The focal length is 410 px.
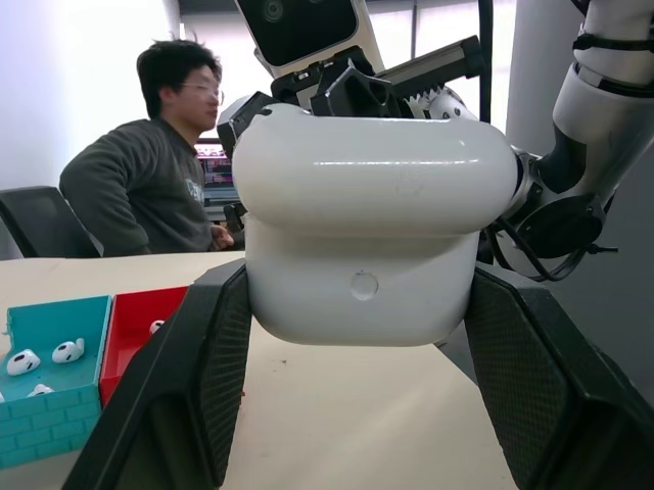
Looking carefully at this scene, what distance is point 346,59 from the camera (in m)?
0.163

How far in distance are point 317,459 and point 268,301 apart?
0.201 m

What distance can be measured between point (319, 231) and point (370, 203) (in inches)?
0.47

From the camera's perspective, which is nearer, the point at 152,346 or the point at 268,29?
the point at 152,346

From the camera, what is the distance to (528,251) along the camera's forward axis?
300 millimetres

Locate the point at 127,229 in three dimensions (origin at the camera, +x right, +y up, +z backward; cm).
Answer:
(-41.8, 3.8, -84.9)

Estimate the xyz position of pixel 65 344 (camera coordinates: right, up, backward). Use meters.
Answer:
(-0.224, -0.085, -0.345)

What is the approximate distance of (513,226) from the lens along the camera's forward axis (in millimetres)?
307

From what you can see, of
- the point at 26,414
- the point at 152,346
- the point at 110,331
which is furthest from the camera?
the point at 110,331

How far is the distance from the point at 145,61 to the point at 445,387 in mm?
1012

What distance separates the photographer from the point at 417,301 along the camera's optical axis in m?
0.085

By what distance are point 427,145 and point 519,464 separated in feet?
0.193

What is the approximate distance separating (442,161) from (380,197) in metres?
0.013

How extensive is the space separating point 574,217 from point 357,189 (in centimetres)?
28.4

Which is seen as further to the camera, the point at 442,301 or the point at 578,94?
the point at 578,94

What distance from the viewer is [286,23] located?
0.153 metres

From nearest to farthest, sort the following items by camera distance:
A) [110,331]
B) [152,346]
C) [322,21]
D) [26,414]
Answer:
[152,346] < [322,21] < [26,414] < [110,331]

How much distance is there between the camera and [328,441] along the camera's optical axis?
0.876 ft

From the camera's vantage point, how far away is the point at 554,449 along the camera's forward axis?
0.200 feet

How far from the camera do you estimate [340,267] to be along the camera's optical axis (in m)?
0.085

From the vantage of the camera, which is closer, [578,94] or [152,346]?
[152,346]

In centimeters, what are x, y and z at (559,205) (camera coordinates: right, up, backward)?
(17.4, 3.1, -29.4)

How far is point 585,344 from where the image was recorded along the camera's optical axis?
63 mm
